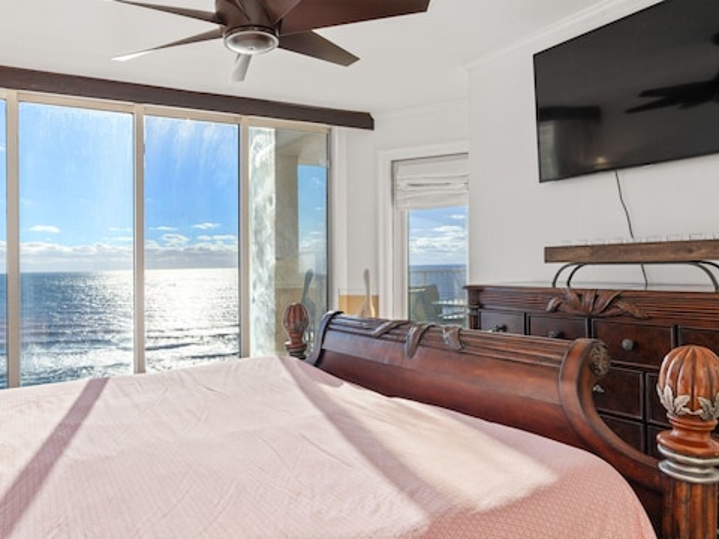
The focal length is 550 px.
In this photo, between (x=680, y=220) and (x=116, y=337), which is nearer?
(x=680, y=220)

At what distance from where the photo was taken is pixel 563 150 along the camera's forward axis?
3.10 metres

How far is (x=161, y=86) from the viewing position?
4134 millimetres

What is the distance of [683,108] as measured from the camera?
8.22 feet

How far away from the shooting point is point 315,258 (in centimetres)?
516

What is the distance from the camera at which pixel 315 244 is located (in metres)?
5.16

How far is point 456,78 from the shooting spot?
4121mm

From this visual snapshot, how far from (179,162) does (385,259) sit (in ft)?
6.50

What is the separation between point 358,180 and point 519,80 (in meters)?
1.96

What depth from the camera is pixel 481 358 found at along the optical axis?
163cm

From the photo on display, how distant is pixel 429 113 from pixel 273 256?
1.85 meters

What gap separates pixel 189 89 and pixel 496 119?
2323 mm

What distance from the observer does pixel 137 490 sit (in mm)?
1039

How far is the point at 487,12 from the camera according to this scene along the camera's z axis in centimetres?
303

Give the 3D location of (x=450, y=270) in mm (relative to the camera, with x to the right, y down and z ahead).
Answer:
(772, 7, 4794)

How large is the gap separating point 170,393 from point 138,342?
2600 mm

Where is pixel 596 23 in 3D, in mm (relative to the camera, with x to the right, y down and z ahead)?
(1244, -1297, 2985)

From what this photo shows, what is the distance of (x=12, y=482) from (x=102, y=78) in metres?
3.56

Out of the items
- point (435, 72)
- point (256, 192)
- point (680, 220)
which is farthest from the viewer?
point (256, 192)

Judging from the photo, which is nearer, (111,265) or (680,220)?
(680,220)

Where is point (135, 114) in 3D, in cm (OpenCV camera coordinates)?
(-175, -121, 421)

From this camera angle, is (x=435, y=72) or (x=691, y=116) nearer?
(x=691, y=116)

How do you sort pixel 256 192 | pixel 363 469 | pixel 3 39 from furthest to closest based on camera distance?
pixel 256 192 → pixel 3 39 → pixel 363 469
